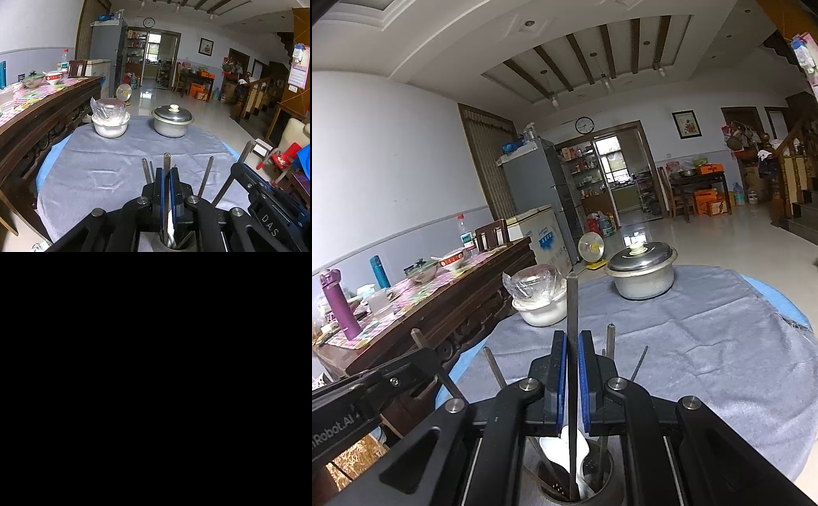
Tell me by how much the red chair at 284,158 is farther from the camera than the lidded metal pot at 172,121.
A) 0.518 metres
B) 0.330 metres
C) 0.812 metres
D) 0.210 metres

A

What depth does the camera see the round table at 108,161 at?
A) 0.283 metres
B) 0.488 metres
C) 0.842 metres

B

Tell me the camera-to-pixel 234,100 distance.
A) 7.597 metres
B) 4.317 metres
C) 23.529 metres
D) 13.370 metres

B

